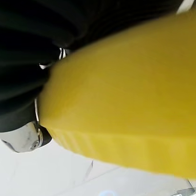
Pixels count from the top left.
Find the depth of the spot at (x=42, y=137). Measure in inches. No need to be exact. 4 in
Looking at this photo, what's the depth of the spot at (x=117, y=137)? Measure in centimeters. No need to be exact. 6 cm
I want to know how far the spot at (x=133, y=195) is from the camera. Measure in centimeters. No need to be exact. 50 cm
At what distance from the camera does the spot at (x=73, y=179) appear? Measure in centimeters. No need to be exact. 55 cm
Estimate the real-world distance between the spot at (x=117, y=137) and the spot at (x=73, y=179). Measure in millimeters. 579 mm
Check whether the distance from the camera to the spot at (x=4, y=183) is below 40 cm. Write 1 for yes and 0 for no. 0
